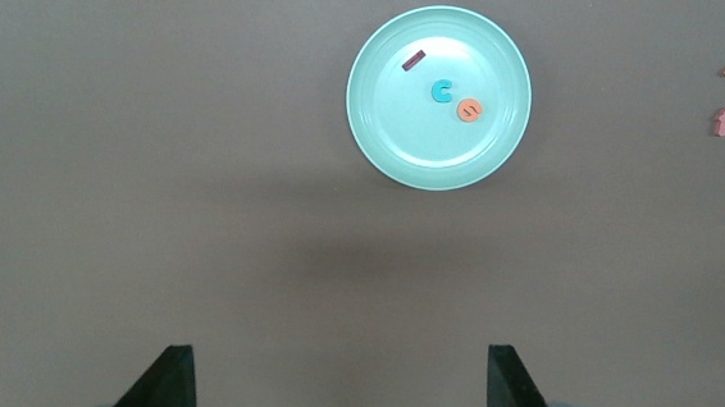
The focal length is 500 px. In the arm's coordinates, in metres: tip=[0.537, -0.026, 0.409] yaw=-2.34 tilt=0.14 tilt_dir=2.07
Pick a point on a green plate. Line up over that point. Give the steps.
Green plate: pixel (402, 149)
Where the gripper would land: (379, 145)
Offset right in the image ≈ 0.026 m
Offset up in the image ≈ -0.005 m
Image right, in the arm's axes = (cos(yaw), sin(yaw)) = (cos(-2.34), sin(-2.34)) = (-0.696, -0.718)
Image up, in the arm's axes = (-sin(yaw), cos(yaw)) = (0.718, -0.696)
Move = offset right × image right + offset up × image up = 0.026 × (-0.696, -0.718) + (-0.005) × (0.718, -0.696) = (-0.022, -0.015) m
Target = tip + move = (0.537, -0.026) + (-0.022, -0.015) = (0.515, -0.041) m
Length of the move = √((-0.022)² + (-0.015)²) = 0.027 m
Lined up before moving (within 0.02 m)? 0.027 ≥ 0.02, so no
